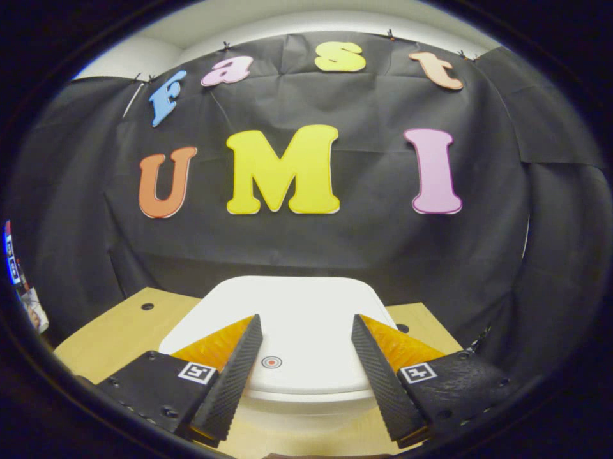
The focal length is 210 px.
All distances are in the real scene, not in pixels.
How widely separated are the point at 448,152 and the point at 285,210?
21.94 inches

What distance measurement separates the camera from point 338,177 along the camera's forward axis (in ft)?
1.850

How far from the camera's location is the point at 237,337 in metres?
0.113

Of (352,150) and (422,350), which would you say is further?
(352,150)

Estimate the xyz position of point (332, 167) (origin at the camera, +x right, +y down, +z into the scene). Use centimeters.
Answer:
(7.4, -20.4, 56.0)

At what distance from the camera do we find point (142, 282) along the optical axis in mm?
697

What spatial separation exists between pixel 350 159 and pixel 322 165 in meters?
0.084

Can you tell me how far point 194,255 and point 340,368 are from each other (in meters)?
0.672

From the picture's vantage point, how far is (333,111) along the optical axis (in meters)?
0.540

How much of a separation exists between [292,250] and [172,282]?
1.747 feet

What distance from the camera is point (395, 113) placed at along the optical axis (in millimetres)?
508

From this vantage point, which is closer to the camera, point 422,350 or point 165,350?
point 422,350

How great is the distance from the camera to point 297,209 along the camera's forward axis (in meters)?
0.593

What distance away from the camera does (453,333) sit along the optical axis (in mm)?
553

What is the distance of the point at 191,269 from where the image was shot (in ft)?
2.123

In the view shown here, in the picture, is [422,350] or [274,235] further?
[274,235]

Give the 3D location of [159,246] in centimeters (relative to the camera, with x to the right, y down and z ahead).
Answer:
(-58.0, 6.9, 64.6)
